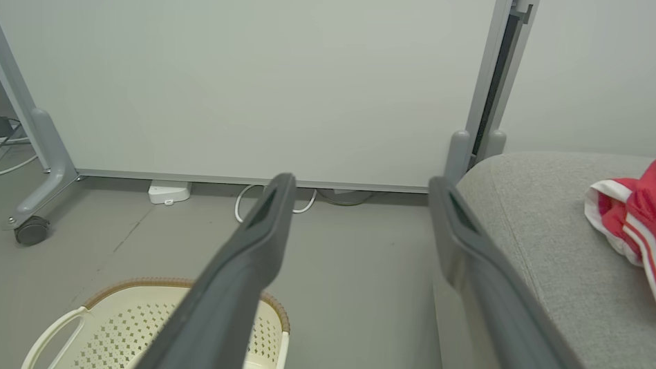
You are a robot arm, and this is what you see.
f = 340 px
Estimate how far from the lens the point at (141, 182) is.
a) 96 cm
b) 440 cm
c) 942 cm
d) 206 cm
a) 96 cm
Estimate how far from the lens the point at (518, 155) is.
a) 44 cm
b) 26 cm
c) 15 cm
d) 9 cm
a) 44 cm
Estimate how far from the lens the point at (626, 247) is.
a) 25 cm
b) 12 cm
a) 25 cm
